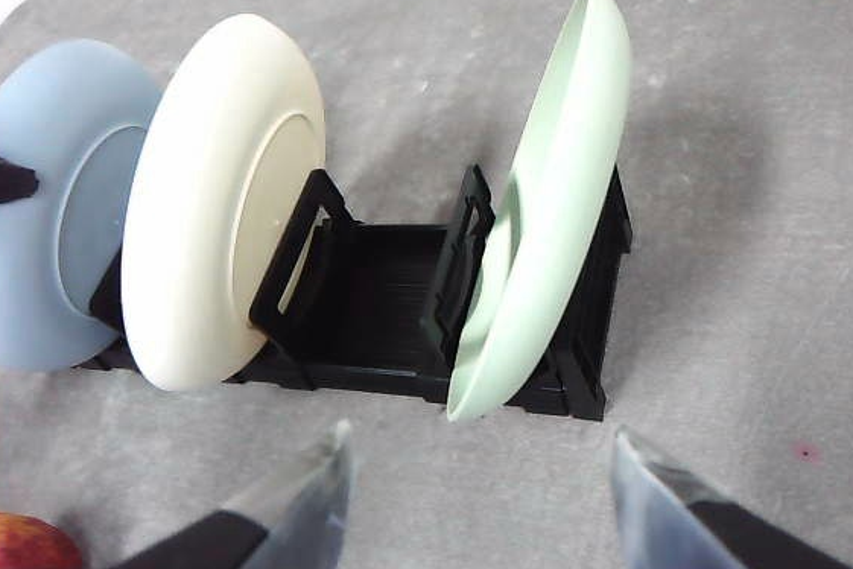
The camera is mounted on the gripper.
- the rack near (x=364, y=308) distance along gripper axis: 0.29 m
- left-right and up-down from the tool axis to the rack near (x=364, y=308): 0.08 m left / 0.08 m down
